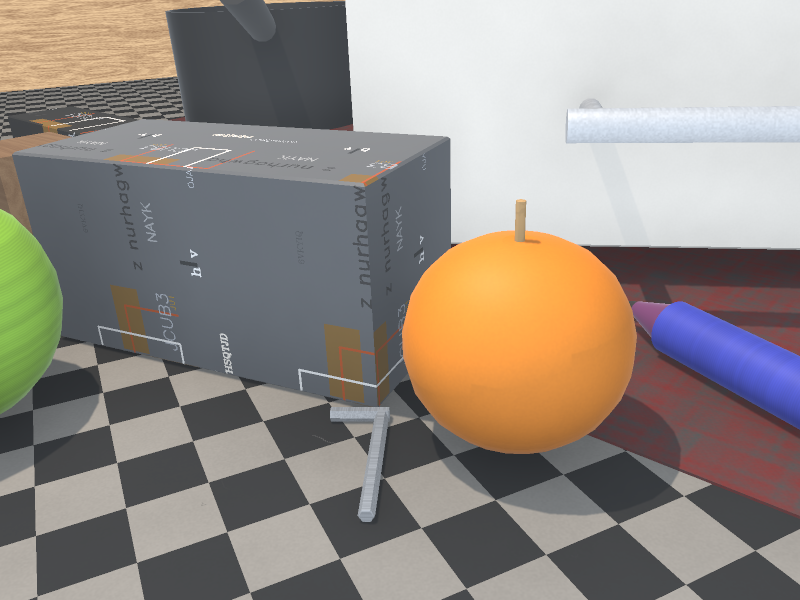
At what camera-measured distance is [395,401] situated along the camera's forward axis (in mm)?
214

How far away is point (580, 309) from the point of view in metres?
0.16

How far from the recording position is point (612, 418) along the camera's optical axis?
0.658 feet

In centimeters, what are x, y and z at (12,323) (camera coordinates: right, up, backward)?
(-10.2, -0.6, -18.8)

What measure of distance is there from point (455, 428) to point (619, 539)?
1.75 inches

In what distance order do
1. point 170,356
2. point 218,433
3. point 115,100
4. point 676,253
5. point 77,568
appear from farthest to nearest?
1. point 115,100
2. point 676,253
3. point 170,356
4. point 218,433
5. point 77,568

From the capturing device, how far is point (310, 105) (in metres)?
0.58

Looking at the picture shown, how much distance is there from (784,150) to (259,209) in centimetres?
18.7

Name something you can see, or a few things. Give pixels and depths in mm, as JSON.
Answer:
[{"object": "hex key", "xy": [373, 453], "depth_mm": 185}, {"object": "box", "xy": [244, 245], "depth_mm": 205}]

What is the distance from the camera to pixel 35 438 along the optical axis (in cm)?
20.4

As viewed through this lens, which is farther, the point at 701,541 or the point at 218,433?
the point at 218,433

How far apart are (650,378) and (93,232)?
182 millimetres

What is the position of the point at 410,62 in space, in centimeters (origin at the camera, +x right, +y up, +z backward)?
(0.4, 8.7, -26.0)

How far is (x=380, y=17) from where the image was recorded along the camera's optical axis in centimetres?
25.5

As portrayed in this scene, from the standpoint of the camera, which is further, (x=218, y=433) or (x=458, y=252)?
(x=218, y=433)

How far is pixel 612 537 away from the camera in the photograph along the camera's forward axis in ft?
0.53

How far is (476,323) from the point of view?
6.33 inches

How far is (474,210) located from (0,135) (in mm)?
532
